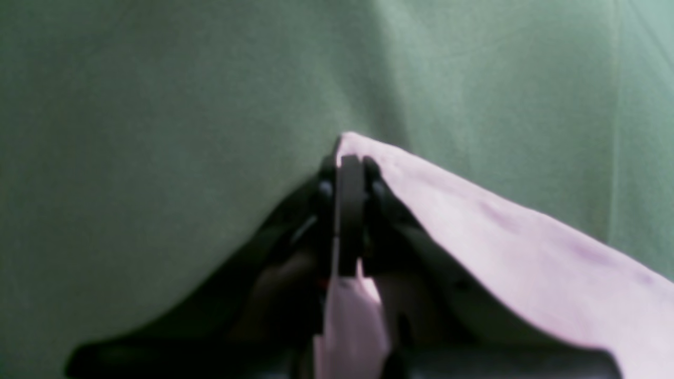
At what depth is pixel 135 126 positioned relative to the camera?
9.9 cm

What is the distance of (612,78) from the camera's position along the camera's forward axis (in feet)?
0.54

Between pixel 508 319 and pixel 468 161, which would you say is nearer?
pixel 508 319

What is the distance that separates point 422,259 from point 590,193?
13.6 cm

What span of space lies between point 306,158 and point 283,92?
0.093ft

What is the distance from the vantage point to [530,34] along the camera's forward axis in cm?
16.0

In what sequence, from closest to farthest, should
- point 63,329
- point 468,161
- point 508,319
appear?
point 508,319, point 63,329, point 468,161

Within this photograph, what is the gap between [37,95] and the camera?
0.09m

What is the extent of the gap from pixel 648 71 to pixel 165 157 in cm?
26.8

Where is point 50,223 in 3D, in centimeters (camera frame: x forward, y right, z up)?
(8.8, -9.1, -1.0)

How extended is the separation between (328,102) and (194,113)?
5.2 centimetres

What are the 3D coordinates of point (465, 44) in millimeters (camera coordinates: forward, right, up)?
(148, 64, 77)

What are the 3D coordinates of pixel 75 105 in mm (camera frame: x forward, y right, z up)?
(96, -91, 30)

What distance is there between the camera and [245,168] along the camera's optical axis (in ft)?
0.34

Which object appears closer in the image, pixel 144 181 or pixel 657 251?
pixel 144 181

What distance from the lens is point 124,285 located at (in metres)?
0.09

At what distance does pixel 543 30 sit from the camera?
0.531ft

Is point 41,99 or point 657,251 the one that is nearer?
point 41,99

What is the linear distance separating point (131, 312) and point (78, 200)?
40 mm

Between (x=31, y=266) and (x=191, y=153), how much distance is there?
0.06m

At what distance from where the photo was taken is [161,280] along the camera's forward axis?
0.09 metres

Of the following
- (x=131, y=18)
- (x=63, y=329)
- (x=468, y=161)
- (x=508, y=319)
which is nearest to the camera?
(x=508, y=319)

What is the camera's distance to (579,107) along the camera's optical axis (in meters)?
0.16
